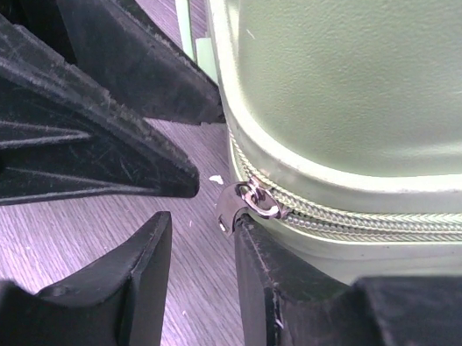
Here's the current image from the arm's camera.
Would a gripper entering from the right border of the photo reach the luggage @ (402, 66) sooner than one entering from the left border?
yes
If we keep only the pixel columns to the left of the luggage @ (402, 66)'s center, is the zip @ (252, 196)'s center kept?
yes
